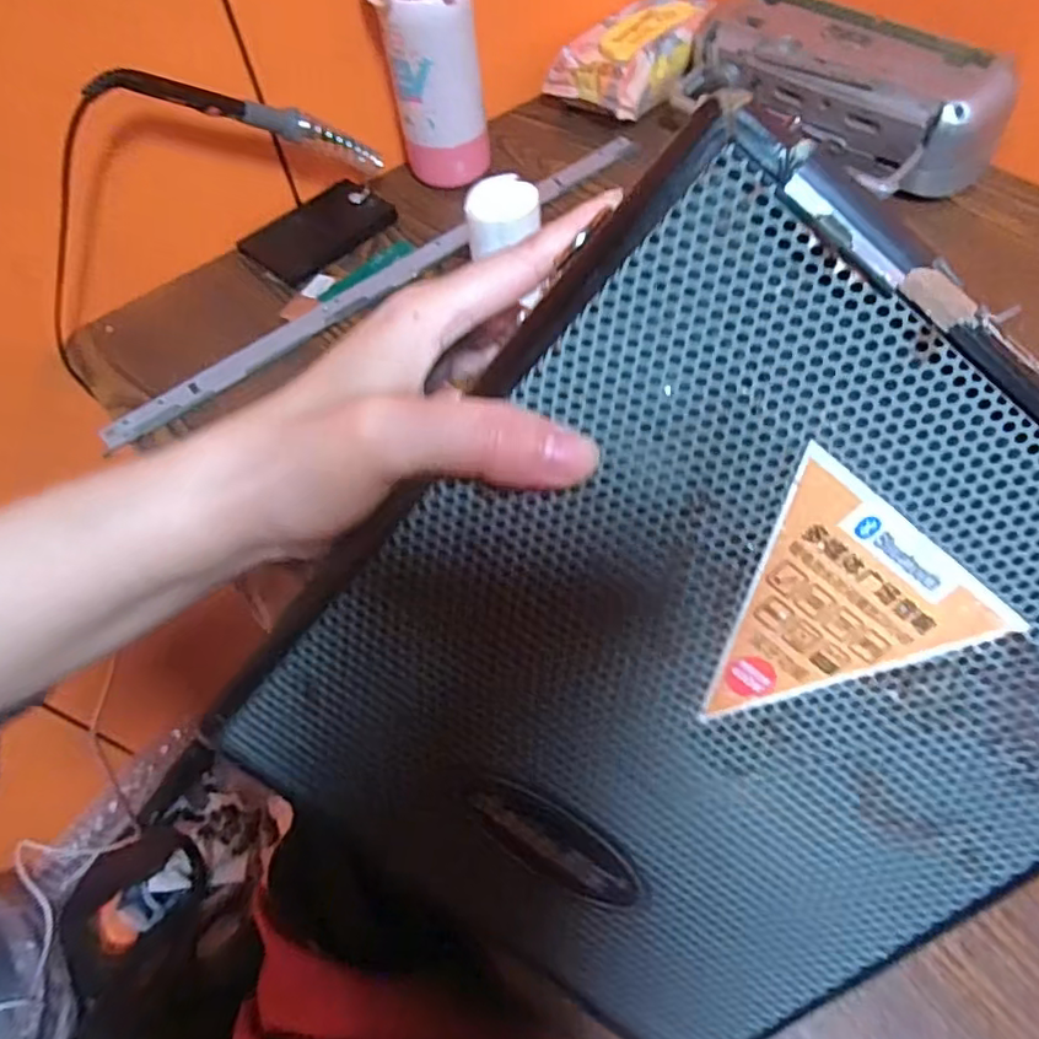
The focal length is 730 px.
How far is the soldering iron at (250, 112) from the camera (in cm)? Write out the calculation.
Opposite edges: (82, 86), (382, 158)
Physical size across the view ≈ 21.5 cm
Size in pixels = √((382 − 82)² + (158 − 86)²) = 309 px
Depth = focal length × physical size ÷ size in pixels = 730 × 21.5 ÷ 309 = 50.8 cm
